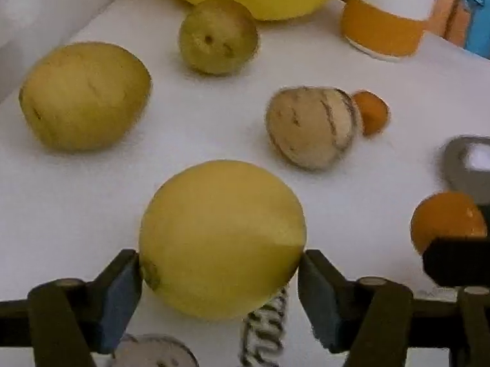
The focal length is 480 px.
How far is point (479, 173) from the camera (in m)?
0.286
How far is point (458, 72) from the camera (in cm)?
43.4
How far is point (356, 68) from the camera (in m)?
0.382
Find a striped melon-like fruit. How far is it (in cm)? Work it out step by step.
Location: (310, 124)
Edges: (266, 128), (360, 128)
Size in pixels = 360 - 266 = 94 px
True size ≈ 4.9 cm
Depth = focal length * true size / size in pixels = 480 * 4.9 / 94 = 25.0 cm
